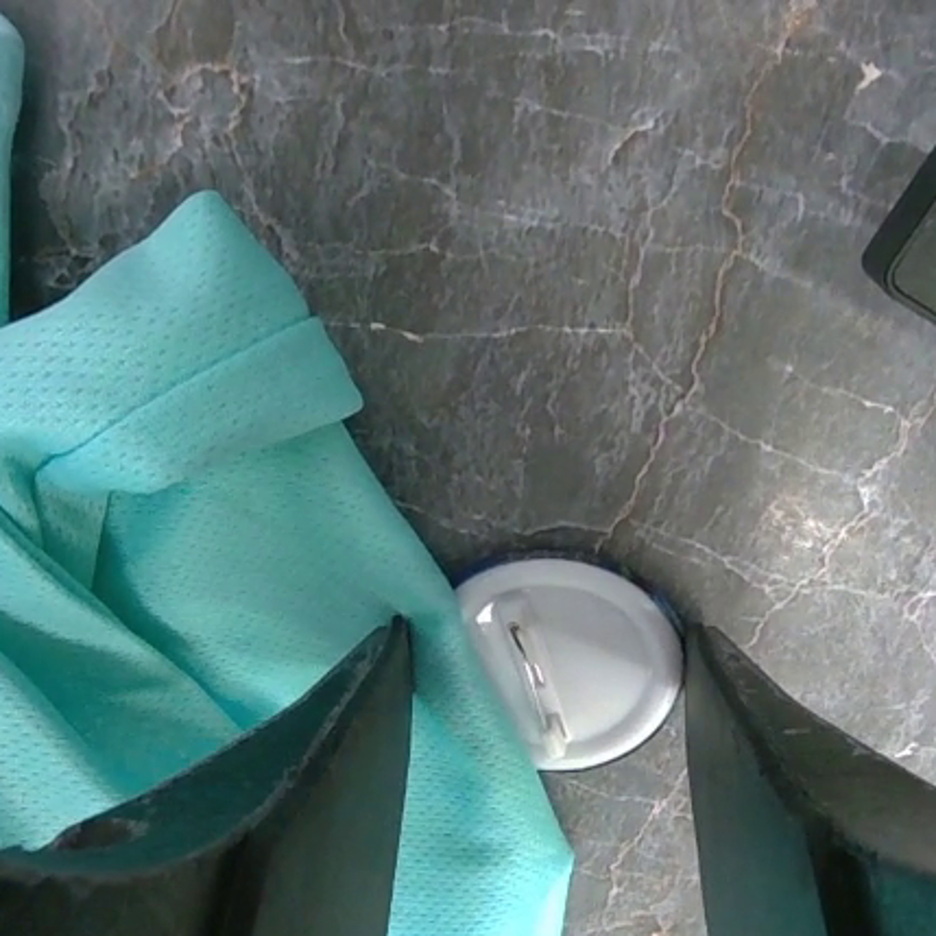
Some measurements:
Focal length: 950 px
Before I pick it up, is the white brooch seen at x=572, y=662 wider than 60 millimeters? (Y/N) N
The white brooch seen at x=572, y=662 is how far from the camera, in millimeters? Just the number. 152
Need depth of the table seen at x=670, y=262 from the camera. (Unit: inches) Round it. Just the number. 5
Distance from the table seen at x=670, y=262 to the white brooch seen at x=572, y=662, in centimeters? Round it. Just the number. 6
